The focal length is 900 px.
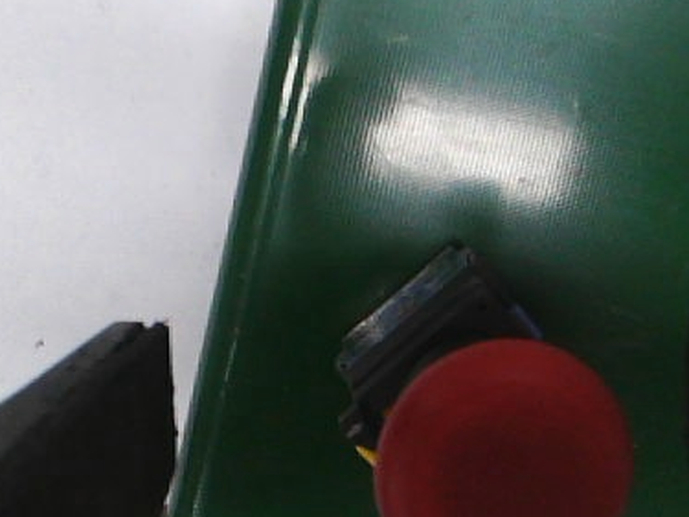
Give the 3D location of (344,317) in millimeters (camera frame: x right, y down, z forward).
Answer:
(0, 13, 205)

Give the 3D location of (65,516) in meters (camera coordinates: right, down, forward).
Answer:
(-0.025, 0.023, 0.089)

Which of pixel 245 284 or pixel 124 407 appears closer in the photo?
pixel 124 407

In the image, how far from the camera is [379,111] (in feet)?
0.646

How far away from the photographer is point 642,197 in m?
0.201

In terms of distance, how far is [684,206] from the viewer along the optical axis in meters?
0.201

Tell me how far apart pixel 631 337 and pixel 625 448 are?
75mm

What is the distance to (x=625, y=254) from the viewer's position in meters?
0.204

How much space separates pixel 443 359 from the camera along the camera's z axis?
0.468 feet

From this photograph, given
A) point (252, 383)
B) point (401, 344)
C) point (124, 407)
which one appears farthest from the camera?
point (252, 383)

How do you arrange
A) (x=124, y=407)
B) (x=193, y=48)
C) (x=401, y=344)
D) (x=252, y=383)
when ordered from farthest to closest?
(x=193, y=48) → (x=252, y=383) → (x=401, y=344) → (x=124, y=407)

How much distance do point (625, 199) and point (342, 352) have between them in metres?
0.073

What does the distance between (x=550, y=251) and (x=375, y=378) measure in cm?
5.2

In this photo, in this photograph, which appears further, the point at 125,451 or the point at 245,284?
the point at 245,284

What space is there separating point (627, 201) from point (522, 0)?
0.169 feet

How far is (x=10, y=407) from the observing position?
92mm

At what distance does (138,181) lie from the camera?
269mm

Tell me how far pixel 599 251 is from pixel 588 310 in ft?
0.046

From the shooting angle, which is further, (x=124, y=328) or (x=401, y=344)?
(x=401, y=344)

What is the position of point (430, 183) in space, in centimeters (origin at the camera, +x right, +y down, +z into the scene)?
(1.9, -1.7, 20.0)

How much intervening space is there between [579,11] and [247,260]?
0.303 ft

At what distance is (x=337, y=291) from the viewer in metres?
0.204

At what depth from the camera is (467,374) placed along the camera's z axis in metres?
0.137
